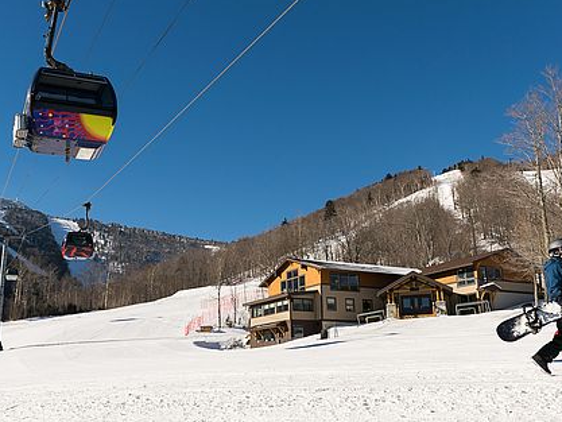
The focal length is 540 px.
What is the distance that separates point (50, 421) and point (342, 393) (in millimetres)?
2944

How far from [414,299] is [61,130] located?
40622 mm

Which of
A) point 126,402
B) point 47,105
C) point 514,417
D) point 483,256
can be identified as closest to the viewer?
point 514,417

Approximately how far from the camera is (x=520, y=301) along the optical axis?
4830 centimetres

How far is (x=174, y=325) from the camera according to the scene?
48318mm

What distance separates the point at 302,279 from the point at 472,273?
15593 millimetres

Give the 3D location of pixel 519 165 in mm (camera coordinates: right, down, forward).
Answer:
(14319, -2747, 32052)

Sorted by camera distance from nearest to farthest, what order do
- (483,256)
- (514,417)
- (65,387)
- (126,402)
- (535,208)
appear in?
(514,417), (126,402), (65,387), (535,208), (483,256)

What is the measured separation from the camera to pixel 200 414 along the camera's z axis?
5.18 m

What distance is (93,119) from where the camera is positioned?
12358mm

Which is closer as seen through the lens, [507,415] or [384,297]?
[507,415]

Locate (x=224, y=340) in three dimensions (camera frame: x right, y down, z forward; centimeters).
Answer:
(-422, 968, 4074)

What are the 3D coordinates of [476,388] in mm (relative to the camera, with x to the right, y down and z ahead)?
(2077, 1889, 5738)

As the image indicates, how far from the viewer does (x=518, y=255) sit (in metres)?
37.5

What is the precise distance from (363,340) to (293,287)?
109 feet

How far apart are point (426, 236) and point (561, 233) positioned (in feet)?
151

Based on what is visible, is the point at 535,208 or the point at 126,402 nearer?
the point at 126,402

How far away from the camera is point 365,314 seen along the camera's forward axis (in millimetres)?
44684

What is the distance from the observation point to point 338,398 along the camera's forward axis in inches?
219

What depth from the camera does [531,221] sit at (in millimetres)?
35002

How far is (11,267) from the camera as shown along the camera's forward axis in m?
31.4

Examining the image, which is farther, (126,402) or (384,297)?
(384,297)

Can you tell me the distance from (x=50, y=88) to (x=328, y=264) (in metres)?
40.0
